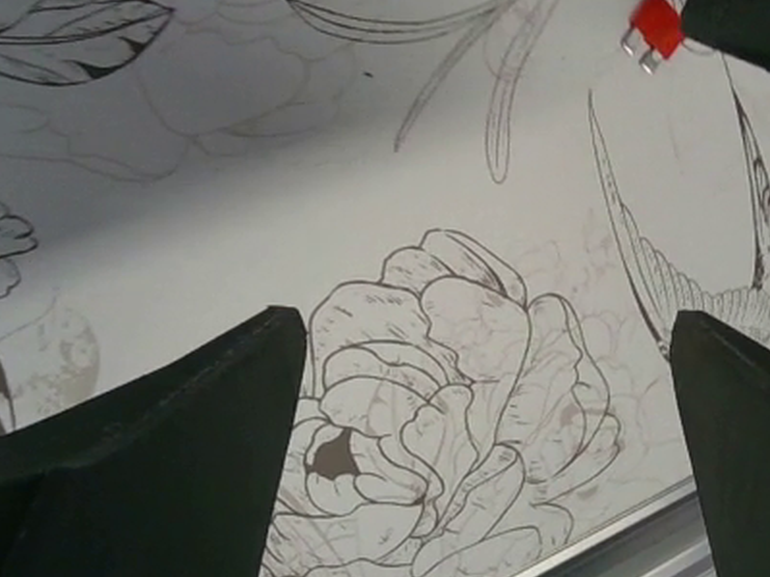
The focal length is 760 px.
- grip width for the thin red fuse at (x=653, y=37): 0.8 in
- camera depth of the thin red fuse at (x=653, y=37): 9.1 in
